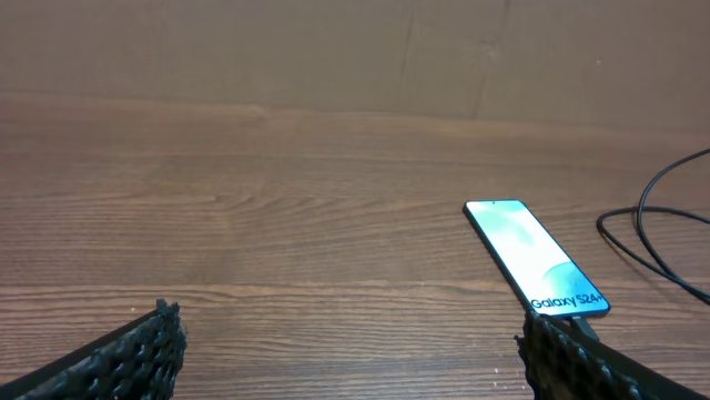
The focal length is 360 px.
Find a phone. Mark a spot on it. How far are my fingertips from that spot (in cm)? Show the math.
Where the fingertips would meet: pixel (352, 328), depth ≈ 9.5 cm
Phone: pixel (556, 290), depth ≈ 31.8 cm
Ahead = object depth - fingertip depth = 31.8 - 9.5 = 22.3 cm
Right of the fingertips ≈ 17.9 cm
Down from the fingertips ≈ 4.6 cm
Straight-line distance = sqrt(ahead^2 + right^2 + down^2) = sqrt(22.3^2 + 17.9^2 + 4.6^2) = 29.0 cm
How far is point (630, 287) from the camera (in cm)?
34.3
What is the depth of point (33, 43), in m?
0.516
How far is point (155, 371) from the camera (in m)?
0.084
